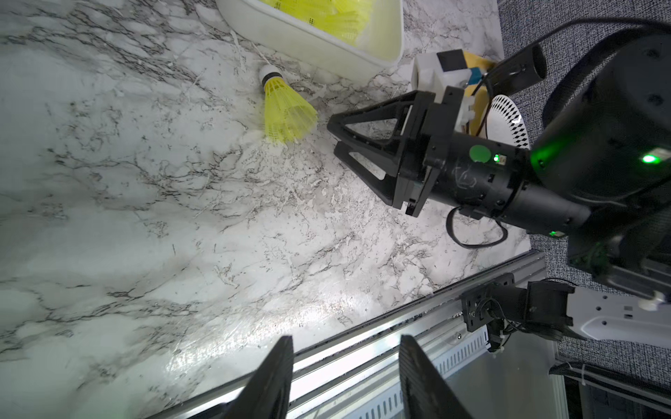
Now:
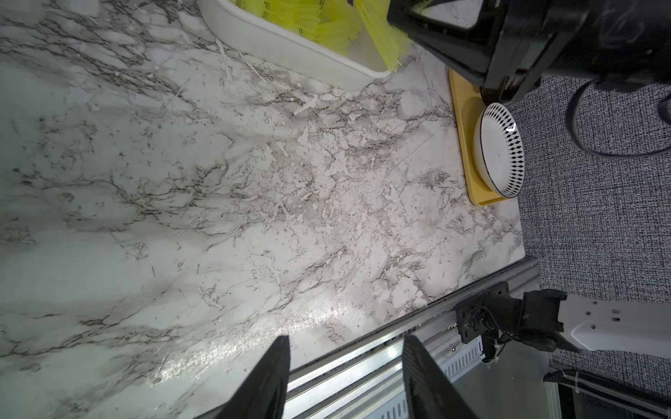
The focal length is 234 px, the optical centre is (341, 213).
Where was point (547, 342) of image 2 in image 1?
[553, 333]
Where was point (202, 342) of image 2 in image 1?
[219, 317]
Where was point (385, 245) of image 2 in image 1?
[392, 232]
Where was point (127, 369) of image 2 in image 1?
[150, 339]
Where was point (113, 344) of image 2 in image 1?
[138, 316]
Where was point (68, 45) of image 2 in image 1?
[95, 34]
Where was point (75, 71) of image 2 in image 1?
[102, 59]
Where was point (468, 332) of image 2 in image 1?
[473, 320]
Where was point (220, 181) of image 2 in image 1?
[235, 166]
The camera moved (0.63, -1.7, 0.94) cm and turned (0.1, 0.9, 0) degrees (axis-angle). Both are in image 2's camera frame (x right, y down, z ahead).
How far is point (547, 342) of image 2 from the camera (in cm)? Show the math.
Match in image 1: (553, 333)
Lens distortion: small, but non-square pixels can throw off triangulation
Estimated depth ≈ 38.7 cm
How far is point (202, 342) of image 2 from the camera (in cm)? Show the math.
Match in image 1: (219, 317)
Lens distortion: small, but non-square pixels can throw off triangulation
Estimated depth ≈ 23.1 cm
